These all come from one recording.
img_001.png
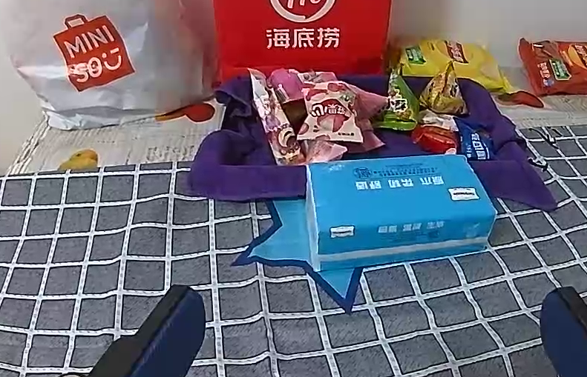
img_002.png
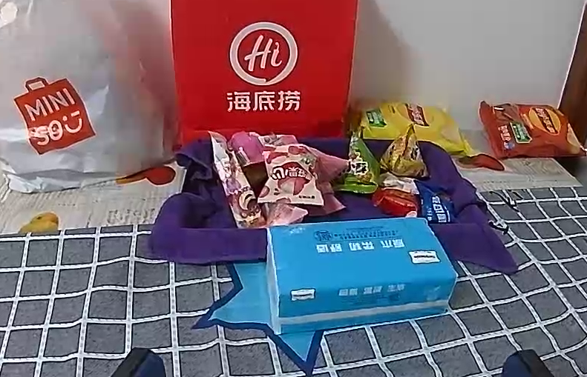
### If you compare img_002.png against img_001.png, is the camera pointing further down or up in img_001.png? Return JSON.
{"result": "down"}

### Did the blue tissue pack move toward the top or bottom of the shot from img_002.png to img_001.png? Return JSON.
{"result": "top"}

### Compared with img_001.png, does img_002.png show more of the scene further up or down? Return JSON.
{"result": "up"}

